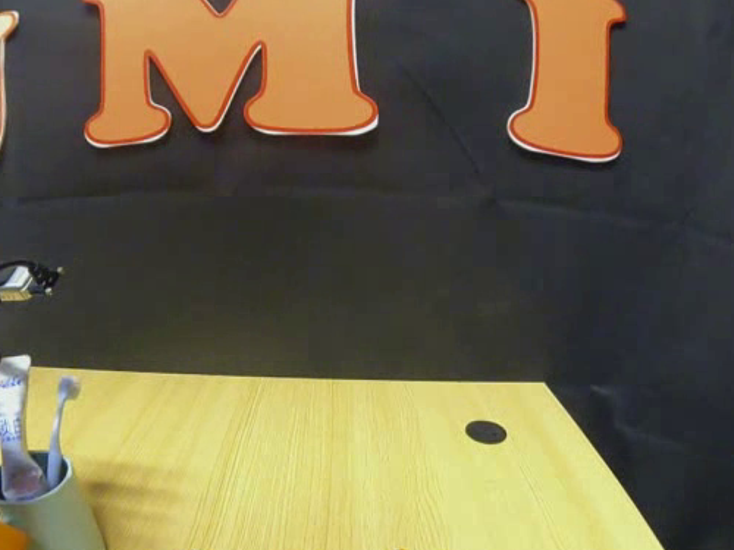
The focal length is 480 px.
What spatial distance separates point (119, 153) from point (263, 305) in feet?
0.983

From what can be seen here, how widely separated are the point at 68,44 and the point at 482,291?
657 mm

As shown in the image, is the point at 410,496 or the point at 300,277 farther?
the point at 300,277

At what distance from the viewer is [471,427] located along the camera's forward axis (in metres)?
0.550

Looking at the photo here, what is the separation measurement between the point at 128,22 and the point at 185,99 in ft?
0.499

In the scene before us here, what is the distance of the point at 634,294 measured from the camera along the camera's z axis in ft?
1.945

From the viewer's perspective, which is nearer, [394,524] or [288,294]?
[394,524]

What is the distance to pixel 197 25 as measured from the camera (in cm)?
46.5

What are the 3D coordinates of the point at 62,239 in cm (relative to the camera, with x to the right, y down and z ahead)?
(-42.1, -7.6, 56.5)

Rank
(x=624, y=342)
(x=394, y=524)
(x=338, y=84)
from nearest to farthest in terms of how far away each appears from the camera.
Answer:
(x=394, y=524) → (x=338, y=84) → (x=624, y=342)

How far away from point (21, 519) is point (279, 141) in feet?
1.640

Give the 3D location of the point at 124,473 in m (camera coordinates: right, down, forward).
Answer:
(-0.260, 0.237, 0.416)

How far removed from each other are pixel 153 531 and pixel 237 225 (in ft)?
1.340

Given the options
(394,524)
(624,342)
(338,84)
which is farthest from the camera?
(624,342)

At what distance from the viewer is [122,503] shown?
36.7 centimetres

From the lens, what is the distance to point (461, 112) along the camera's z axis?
513 millimetres

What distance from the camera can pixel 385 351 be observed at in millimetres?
635

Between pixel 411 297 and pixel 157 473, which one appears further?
pixel 411 297

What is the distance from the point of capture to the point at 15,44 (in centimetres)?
44.9

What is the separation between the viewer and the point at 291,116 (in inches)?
20.22

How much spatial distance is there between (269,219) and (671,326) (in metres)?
0.601

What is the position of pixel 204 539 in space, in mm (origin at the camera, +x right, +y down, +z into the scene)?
(-139, 263, 337)

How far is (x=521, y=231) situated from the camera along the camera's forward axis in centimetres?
56.7
